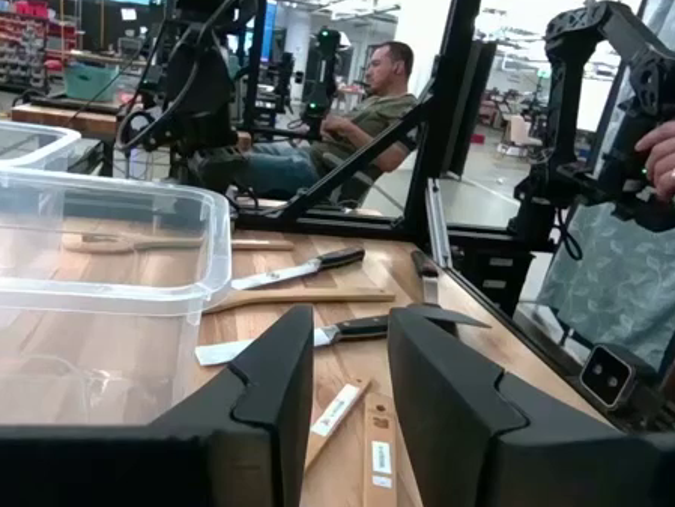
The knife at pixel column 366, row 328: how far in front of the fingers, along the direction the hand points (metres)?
0.350
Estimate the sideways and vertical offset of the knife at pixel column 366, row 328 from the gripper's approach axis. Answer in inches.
1.7 right / 7.5 down
